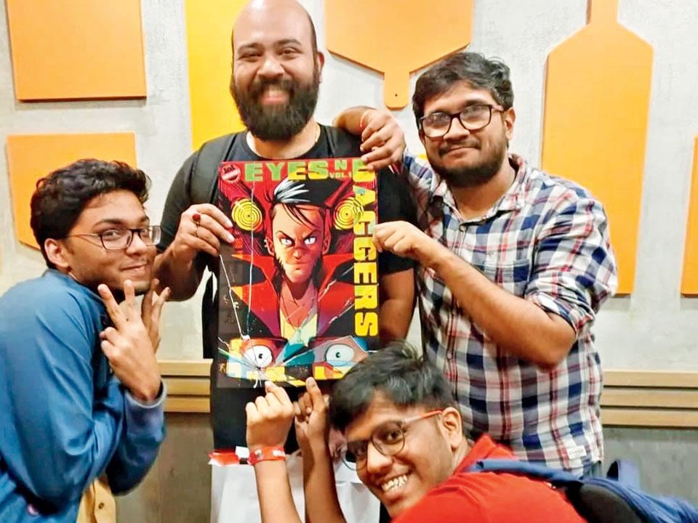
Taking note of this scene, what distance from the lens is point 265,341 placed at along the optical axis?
1.16 meters

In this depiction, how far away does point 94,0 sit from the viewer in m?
1.61

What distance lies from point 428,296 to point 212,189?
57 cm

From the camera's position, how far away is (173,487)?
6.50 ft

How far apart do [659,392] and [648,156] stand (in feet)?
2.56

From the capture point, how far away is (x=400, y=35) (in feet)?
5.31

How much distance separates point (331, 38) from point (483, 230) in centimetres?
85

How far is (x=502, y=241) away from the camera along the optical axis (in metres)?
1.15

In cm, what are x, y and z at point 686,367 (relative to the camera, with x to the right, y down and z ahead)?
(112, 35, 182)

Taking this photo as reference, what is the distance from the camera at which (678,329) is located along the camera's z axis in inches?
70.9

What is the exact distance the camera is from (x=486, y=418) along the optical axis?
1.19m

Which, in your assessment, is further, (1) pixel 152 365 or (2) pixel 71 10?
(2) pixel 71 10

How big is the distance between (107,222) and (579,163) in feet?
4.57

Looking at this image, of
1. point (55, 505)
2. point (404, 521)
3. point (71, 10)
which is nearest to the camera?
point (404, 521)

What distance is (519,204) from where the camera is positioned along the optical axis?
3.80ft

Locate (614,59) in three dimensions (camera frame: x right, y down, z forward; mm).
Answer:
(794, -608, 1631)

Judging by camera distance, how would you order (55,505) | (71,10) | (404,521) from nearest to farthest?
1. (404,521)
2. (55,505)
3. (71,10)

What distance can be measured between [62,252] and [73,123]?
881mm

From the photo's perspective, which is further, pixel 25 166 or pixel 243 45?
pixel 25 166

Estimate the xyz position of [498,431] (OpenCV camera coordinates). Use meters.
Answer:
(0.33, 0.38, 1.19)

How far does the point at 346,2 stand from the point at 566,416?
4.30 feet

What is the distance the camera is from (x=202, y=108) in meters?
1.68

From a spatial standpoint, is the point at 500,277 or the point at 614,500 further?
the point at 500,277
